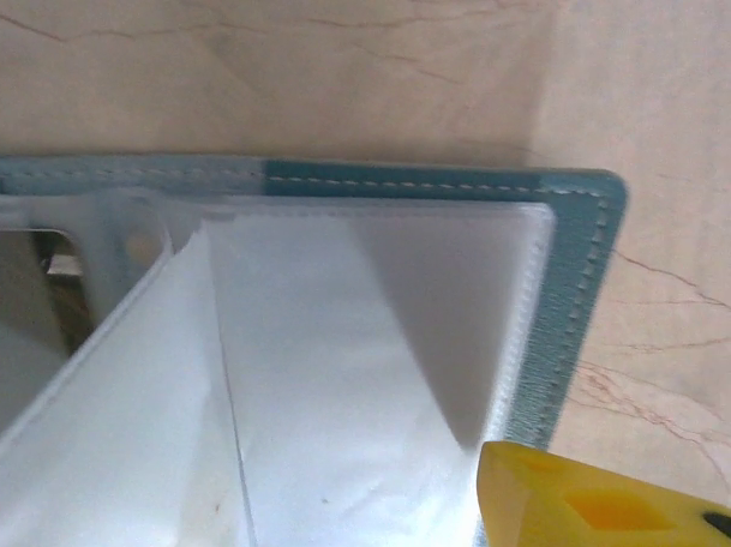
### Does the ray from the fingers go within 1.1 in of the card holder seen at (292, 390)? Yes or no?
yes

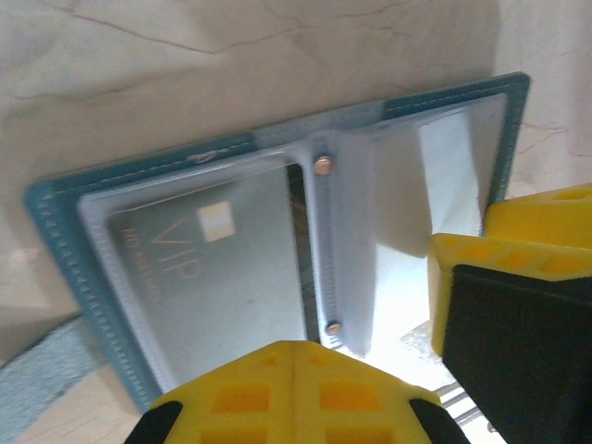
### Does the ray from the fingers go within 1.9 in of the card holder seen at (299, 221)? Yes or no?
yes

